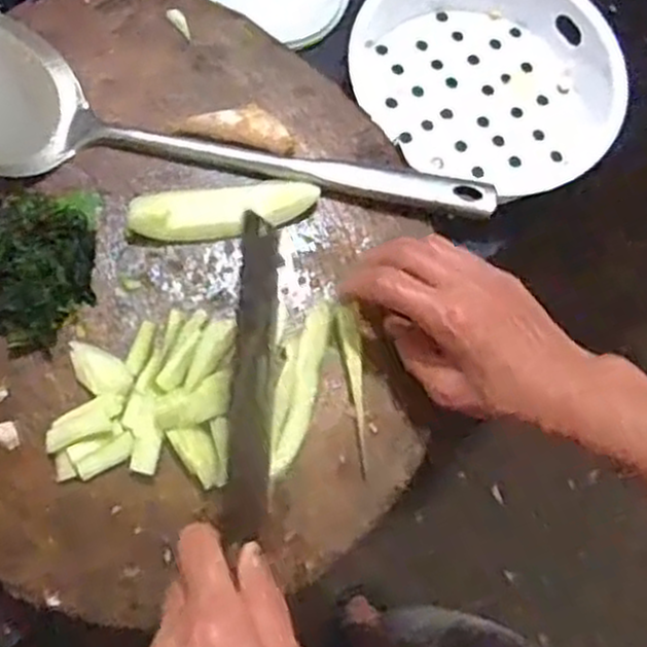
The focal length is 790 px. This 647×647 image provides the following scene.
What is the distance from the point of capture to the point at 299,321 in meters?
0.502

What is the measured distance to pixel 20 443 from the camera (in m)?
0.479

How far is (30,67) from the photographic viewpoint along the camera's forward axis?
1.671 feet

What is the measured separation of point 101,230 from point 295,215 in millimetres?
130

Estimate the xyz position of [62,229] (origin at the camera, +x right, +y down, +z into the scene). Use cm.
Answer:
(-16.8, -6.0, 49.3)

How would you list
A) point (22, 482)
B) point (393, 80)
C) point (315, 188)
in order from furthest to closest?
1. point (393, 80)
2. point (315, 188)
3. point (22, 482)

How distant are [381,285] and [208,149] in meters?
0.162

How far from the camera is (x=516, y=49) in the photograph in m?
0.665

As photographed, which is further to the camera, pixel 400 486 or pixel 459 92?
pixel 459 92

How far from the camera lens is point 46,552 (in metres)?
0.463

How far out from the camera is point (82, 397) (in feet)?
1.597

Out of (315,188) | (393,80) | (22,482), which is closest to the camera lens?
(22,482)

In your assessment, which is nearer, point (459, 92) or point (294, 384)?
point (294, 384)

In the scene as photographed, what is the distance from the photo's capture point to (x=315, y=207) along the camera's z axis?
0.533 m

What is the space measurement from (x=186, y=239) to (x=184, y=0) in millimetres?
191

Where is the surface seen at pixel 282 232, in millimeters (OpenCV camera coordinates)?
(-28, -61, 526)

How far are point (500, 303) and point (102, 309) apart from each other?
0.244 metres

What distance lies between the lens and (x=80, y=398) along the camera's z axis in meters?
0.486

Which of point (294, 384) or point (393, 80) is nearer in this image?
point (294, 384)

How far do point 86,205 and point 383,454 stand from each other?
25.0cm

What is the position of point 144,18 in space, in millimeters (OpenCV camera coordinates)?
(-132, -225, 555)

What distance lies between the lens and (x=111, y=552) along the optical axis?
0.470 metres

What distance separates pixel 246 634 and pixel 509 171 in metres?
0.424
